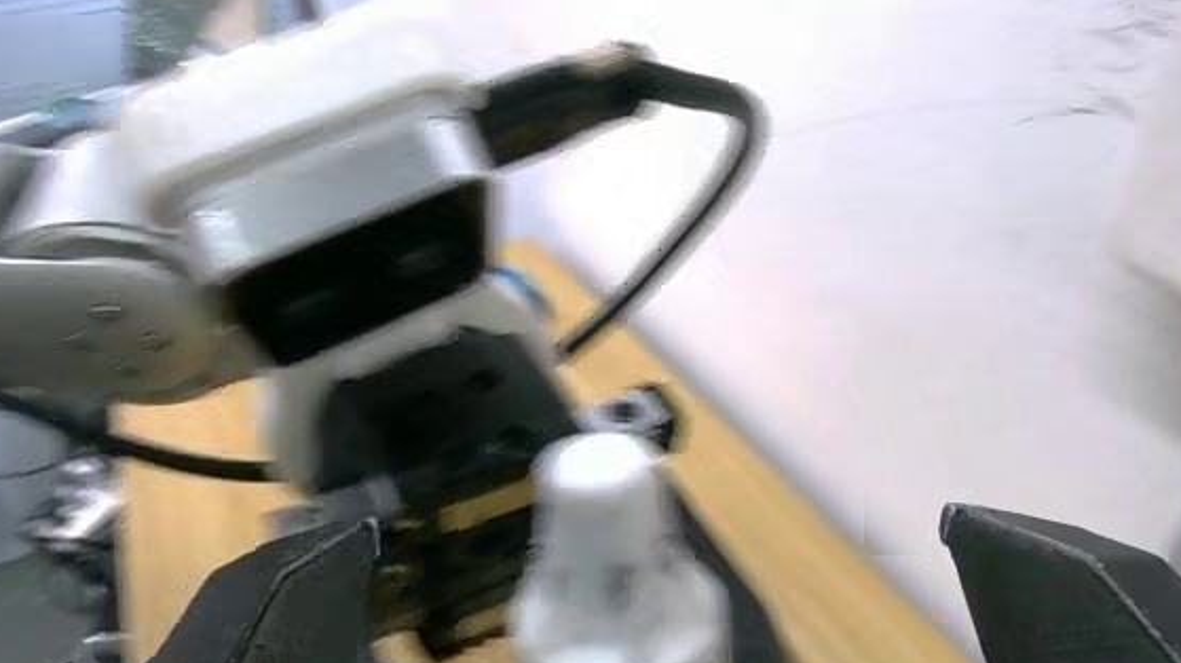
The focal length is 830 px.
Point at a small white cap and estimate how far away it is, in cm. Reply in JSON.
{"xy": [620, 623], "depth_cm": 10.3}
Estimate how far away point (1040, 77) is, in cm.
25.6
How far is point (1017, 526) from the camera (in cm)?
9.1
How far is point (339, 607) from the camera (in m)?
0.088
